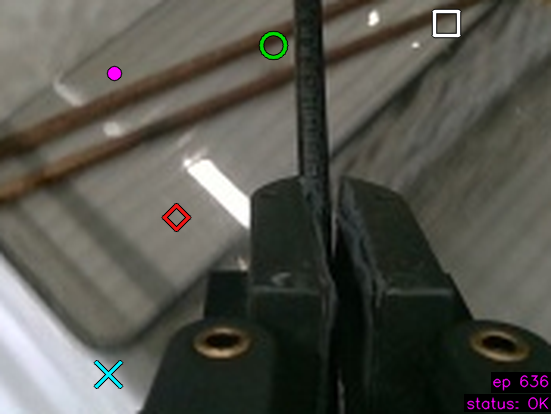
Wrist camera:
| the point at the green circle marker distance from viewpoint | 30.0 centimeters |
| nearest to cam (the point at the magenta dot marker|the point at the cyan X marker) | the point at the cyan X marker |
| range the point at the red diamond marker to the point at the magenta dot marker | 8.2 centimeters |
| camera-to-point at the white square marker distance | 30.0 centimeters |
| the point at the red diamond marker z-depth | 26.1 centimeters |
